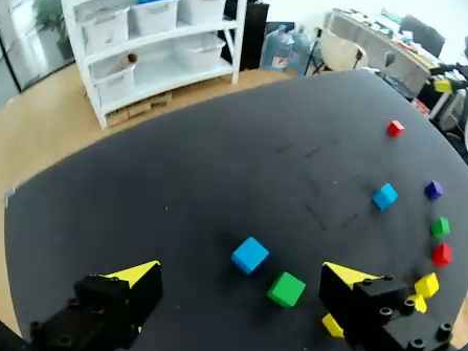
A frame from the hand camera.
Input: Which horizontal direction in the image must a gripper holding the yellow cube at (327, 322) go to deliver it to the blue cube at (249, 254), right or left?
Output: left
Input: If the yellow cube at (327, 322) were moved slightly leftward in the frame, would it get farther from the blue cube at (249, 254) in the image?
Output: no
